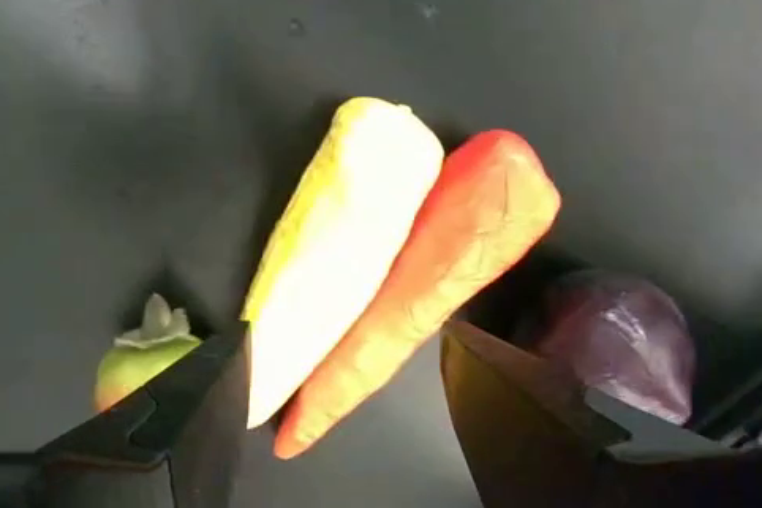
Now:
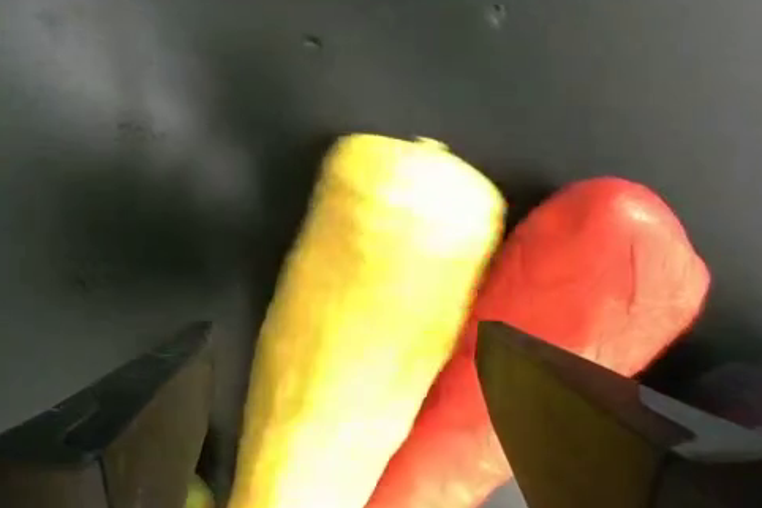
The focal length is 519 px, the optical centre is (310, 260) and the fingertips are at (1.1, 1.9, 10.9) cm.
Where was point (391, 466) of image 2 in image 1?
[349, 331]
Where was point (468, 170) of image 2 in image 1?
[424, 128]
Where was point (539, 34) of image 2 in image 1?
[459, 25]
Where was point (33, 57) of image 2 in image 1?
[60, 39]
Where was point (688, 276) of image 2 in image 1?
[544, 196]
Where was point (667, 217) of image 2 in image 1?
[532, 157]
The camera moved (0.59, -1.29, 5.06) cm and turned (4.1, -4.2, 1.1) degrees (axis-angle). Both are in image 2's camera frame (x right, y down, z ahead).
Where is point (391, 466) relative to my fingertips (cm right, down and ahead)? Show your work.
Match in image 1: (349, 331)
Lens distortion: small
With the camera's turn undone = (349, 331) rotated by (-4.1, 4.2, -1.1) degrees = (390, 369)
Parallax in y = 369 - 466 = -97 px
Pixels from centre = 369 - 260 = 109 px
Depth = (focal length × move down - pixels from centre × move ahead) / parallax = (519 × (-1.29) - 109 × 5.06) / (-97) = (-669.51 - 551.54) / (-97) = -1221.05 / (-97) = 12.6 cm
Right of the camera = (x - centre x) × depth / focal length = (391 - 310) × 12.6 / 519 = 2.0 cm
Down from the camera = (y - centre y) × depth / focal length = (466 - 260) × 12.6 / 519 = 5.0 cm
Offset = (right, down, depth) - fingertips = (2.0, 5.0, 12.6) - (1.1, 1.9, 10.9) = (0.9, 3.1, 1.7) cm
Is that point where the fingertips would close? no
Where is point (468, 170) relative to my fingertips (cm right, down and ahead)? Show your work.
Match in image 1: (424, 128)
Lens distortion: small
With the camera's turn undone = (424, 128) rotated by (-4.1, 4.2, -1.1) degrees = (460, 162)
Parallax in x = 460 - 468 = -8 px, too small to triangulate
Estimated depth ≈ 10.7 cm
Right of the camera = (x - centre x) × depth / focal length = (468 - 310) × 10.7 / 519 = 3.3 cm
Down from the camera = (y - centre y) × depth / focal length = (170 - 260) × 10.7 / 519 = -1.9 cm
Offset = (right, down, depth) - fingertips = (3.3, -1.9, 10.7) - (1.1, 1.9, 10.9) = (2.2, -3.8, -0.2) cm
Is that point where the fingertips would close? no
